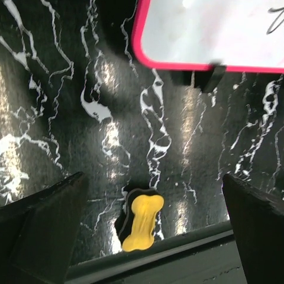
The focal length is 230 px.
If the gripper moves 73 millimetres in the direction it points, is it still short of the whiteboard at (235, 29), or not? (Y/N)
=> Y
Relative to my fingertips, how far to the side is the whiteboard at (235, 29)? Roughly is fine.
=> right by 61 millimetres
